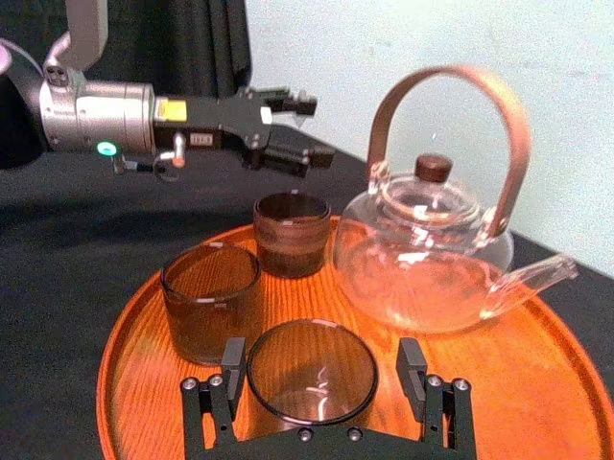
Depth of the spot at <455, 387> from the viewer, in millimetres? ~149 millimetres.
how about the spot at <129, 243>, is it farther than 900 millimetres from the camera No.
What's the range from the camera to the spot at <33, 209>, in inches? ~18.3 inches.
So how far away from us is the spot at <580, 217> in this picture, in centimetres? ~40.2 centimetres.
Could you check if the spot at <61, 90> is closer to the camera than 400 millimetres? Yes.
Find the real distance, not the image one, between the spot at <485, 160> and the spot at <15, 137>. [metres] ~0.491 metres.
